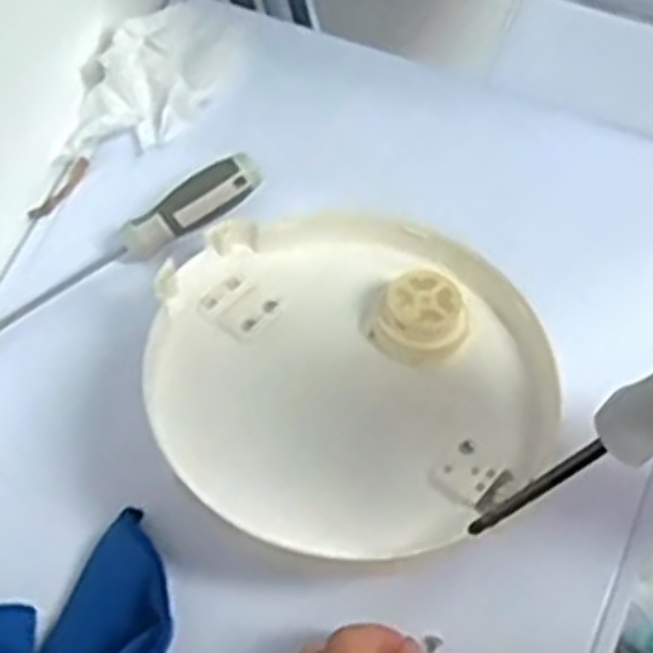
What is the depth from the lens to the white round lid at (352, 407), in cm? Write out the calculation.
Edges: (141, 386), (559, 386)
Actual size parallel to the image plane ≈ 21.5 cm
Size in pixels = 559 − 141 = 418 px
Focal length ≈ 1060 px
Depth = focal length × actual size ÷ size in pixels = 1060 × 21.5 ÷ 418 = 54.5 cm
